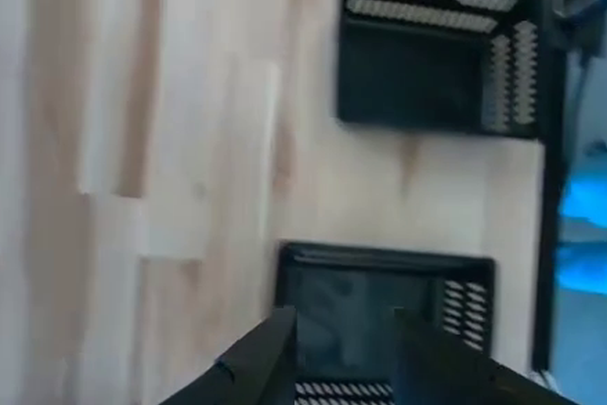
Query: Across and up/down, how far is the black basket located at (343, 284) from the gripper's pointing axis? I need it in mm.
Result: Right 16 mm / down 86 mm
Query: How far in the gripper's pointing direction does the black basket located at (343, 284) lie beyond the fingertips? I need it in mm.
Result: About 219 mm
